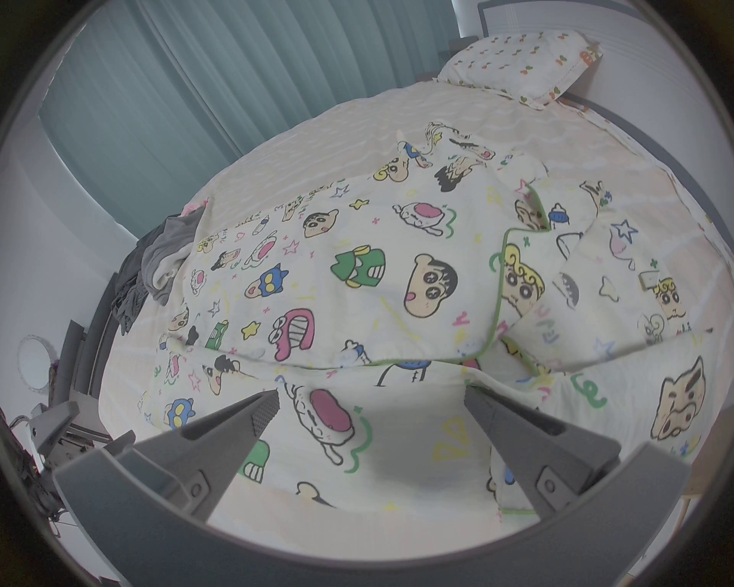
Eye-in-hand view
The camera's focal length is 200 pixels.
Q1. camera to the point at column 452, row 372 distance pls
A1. Close to 0.092 metres.

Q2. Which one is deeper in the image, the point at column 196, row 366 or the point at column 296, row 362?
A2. Looks like the point at column 196, row 366.

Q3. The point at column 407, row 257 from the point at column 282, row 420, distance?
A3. Straight line: 0.154 metres.

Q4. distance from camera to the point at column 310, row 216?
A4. 0.231 metres or so.

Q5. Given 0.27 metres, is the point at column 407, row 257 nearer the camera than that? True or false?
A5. true

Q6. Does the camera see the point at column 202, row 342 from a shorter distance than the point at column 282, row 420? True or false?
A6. false

